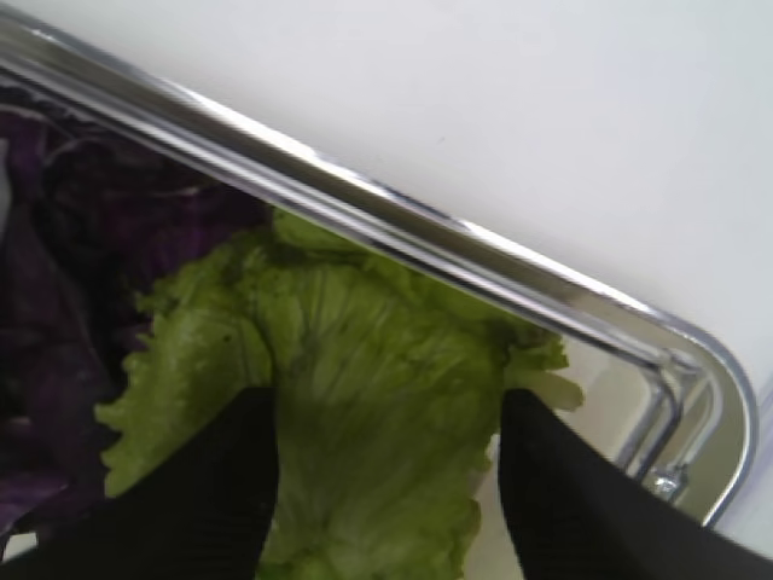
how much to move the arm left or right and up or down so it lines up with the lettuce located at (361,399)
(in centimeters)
left: 0.6, up: 0.0
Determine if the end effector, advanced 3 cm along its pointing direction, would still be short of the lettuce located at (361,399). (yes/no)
No.
